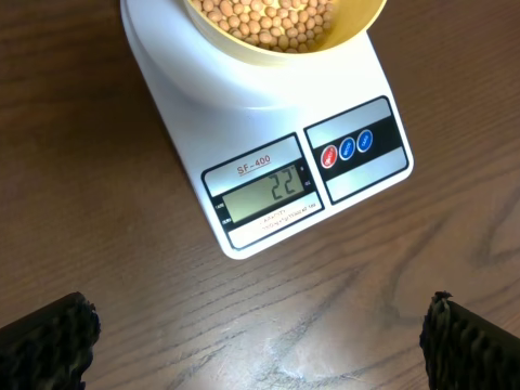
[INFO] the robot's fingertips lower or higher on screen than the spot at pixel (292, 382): higher
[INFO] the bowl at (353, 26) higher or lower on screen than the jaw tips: higher
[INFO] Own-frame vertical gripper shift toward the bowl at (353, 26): up
